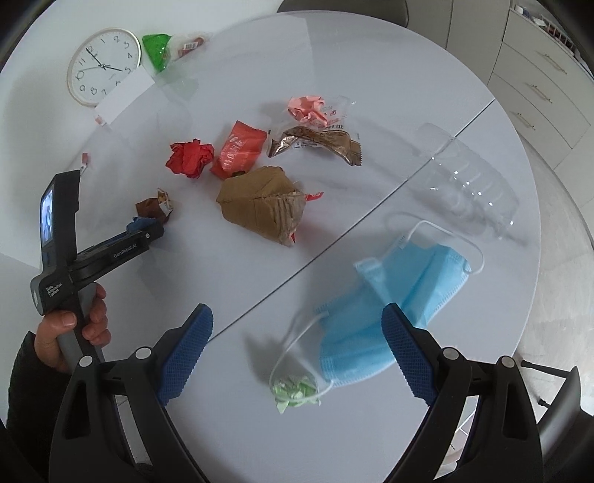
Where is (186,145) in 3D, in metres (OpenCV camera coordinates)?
(-0.126, -0.114, 0.223)

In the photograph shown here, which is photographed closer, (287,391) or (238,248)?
(287,391)

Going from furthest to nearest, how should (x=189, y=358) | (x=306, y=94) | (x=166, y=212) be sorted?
1. (x=306, y=94)
2. (x=166, y=212)
3. (x=189, y=358)

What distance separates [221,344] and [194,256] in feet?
0.330

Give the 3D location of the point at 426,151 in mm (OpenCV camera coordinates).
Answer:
(154, -110, 224)

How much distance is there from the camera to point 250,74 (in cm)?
34.0

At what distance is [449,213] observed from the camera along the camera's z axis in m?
0.199

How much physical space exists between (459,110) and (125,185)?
563 millimetres

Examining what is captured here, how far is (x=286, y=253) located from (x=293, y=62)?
1.199 feet

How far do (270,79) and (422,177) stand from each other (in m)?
0.297

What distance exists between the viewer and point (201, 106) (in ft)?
1.092

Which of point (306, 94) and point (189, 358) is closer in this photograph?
point (189, 358)

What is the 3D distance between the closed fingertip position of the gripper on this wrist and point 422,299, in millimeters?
84

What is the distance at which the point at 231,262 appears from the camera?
0.748 ft

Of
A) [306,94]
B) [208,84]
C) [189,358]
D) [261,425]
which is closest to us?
[189,358]

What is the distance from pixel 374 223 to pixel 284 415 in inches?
8.07

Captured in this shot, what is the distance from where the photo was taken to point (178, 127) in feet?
1.074

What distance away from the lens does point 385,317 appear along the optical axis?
0.106 m

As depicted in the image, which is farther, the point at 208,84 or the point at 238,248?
the point at 208,84

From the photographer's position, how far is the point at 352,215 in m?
0.218

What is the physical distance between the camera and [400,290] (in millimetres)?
143

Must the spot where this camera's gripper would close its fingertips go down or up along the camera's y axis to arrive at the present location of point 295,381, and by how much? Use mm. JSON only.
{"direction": "down", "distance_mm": 73}

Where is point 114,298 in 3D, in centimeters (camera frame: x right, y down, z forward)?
(-26.3, 7.7, 24.9)

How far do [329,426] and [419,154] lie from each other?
30.3 cm

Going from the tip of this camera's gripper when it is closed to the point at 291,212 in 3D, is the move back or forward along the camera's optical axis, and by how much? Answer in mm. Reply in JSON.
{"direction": "forward", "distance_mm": 51}

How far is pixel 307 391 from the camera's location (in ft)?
0.507

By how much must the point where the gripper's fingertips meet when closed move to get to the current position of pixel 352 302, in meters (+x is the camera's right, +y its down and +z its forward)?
(0.045, 0.011, 0.051)
